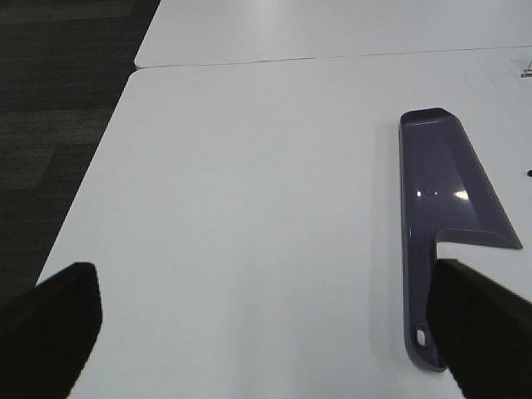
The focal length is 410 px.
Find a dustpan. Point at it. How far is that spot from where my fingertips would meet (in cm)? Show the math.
Where the fingertips would meet: at (264, 289), depth ≈ 12.1 cm
Dustpan: at (444, 216), depth ≈ 44.5 cm
Ahead = object depth - fingertip depth = 44.5 - 12.1 = 32.4 cm
Right of the fingertips ≈ 19.4 cm
Down from the fingertips ≈ 0.6 cm
Distance = √(ahead² + right² + down²) = √(32.4² + 19.4² + 0.6²) = 37.8 cm
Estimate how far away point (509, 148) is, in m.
0.513
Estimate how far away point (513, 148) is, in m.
0.512
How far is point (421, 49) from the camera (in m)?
0.662
